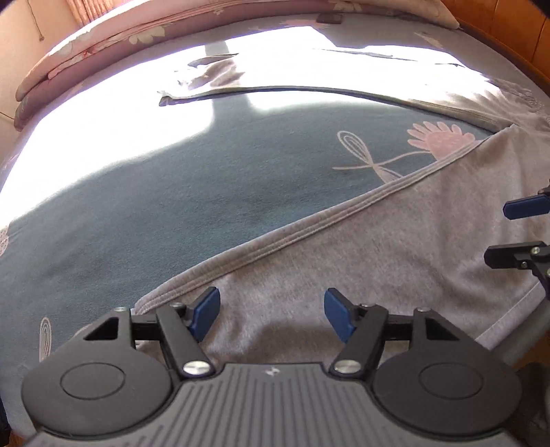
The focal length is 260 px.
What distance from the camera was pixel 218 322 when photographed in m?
0.194

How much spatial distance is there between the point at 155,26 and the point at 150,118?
593 millimetres

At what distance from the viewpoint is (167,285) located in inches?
8.20

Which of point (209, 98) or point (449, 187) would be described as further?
point (209, 98)

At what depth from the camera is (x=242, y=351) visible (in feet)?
0.600

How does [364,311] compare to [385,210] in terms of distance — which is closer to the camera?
[364,311]

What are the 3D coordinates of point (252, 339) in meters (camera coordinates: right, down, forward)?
(-0.015, 0.083, 0.186)

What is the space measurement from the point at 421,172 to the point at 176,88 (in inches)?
16.21

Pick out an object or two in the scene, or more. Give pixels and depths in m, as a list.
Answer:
- bed [206,192]: 0.262 m
- rolled pink quilt [144,34]: 0.599 m
- grey trousers [395,247]: 0.212 m

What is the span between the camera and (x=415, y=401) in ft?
0.140

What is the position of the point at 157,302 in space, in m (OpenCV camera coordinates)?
(-0.099, 0.061, 0.201)

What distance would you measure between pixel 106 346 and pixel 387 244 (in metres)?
0.219

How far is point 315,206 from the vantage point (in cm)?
24.2

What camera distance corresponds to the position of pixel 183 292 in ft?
0.679

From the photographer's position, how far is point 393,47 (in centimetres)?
45.0

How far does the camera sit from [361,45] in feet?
1.493

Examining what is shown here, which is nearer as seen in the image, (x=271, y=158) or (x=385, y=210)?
(x=385, y=210)

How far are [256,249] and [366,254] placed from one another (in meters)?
0.096
